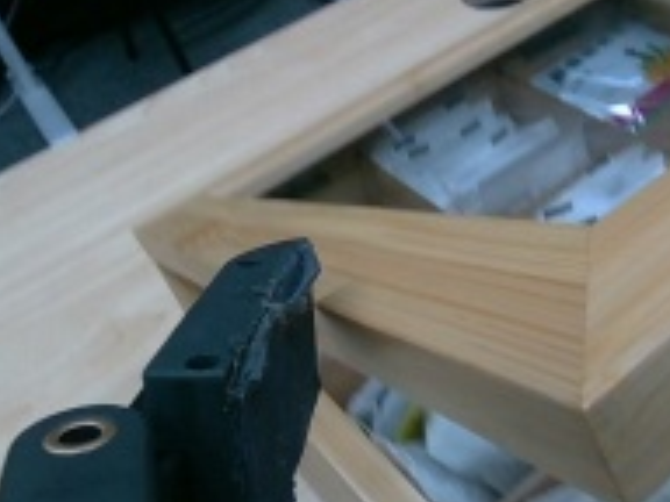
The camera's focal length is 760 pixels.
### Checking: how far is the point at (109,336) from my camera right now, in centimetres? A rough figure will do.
around 35 centimetres

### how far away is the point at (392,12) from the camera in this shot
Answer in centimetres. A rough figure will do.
around 52 centimetres

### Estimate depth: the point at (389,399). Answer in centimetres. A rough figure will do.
around 21 centimetres

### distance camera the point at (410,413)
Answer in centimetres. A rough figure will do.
around 21 centimetres

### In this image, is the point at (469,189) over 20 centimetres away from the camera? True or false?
true

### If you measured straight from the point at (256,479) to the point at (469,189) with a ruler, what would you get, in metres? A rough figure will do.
around 0.20 metres

